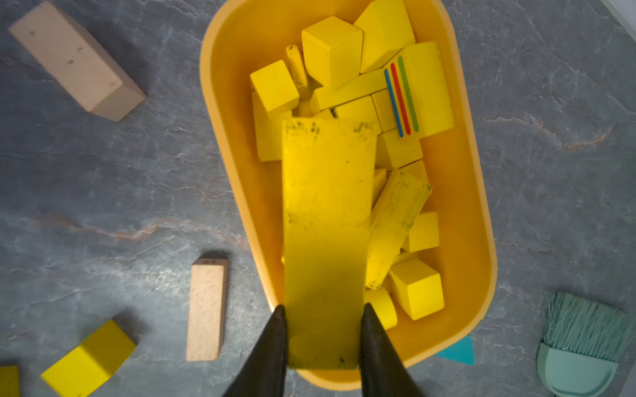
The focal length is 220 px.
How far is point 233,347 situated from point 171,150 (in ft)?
0.55

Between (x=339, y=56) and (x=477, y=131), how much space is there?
0.575ft

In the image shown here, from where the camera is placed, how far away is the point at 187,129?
0.597 ft

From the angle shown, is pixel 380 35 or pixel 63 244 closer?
pixel 380 35

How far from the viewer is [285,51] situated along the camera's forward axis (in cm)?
16.7

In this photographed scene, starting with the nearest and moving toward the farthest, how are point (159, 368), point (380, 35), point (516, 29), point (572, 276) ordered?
point (380, 35) → point (159, 368) → point (516, 29) → point (572, 276)

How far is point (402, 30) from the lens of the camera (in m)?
0.15

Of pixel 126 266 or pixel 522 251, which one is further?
pixel 522 251

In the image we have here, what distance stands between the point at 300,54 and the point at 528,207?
11.18 inches

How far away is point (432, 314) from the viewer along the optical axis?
18.7 centimetres

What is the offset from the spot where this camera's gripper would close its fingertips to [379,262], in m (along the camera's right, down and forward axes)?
(0.048, 0.001, 0.083)

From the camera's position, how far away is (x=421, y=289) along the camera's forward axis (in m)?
0.18

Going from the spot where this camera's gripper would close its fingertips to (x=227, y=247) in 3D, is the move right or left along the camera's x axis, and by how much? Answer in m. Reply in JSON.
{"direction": "left", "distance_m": 0.080}

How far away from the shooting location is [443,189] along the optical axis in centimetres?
18.6

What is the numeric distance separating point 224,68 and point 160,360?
0.738 ft

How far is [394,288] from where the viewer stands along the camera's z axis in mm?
204

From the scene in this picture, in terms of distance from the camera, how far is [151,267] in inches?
7.24

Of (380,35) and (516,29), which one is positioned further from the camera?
(516,29)

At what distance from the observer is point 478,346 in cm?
24.8

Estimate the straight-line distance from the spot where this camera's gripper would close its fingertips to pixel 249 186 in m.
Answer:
0.08

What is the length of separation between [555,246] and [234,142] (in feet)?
1.18

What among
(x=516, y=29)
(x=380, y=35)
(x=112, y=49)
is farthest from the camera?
(x=516, y=29)

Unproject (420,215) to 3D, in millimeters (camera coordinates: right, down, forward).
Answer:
(86, 18, 190)

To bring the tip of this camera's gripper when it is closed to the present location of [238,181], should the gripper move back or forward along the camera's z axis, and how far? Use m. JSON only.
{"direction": "forward", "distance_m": 0.032}

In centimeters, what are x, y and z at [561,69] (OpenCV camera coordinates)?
(26.9, -12.8, 24.7)

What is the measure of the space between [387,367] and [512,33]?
321 millimetres

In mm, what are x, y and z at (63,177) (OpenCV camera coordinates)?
(-195, -11, 169)
